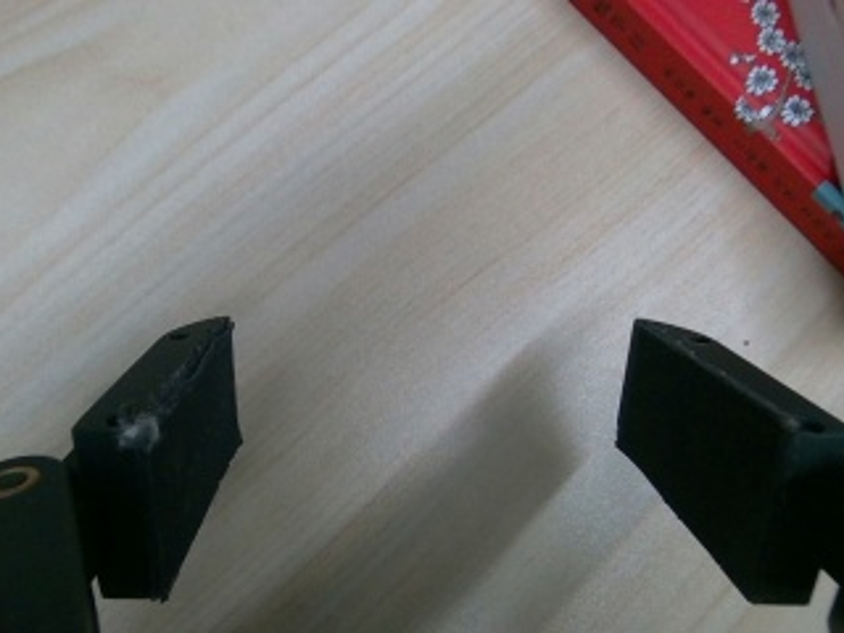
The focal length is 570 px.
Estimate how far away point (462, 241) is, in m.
0.12
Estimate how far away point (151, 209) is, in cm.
11.8
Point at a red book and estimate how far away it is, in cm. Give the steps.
Location: (716, 51)
Edges: (719, 149), (805, 63)
Size in the image = √((805 − 719)² + (149 − 63)²) = 122 px
True size ≈ 2.6 cm
Distance from the camera = focal length × true size ÷ size in the image = 570 × 2.6 ÷ 122 = 12.1 cm
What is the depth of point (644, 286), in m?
0.13
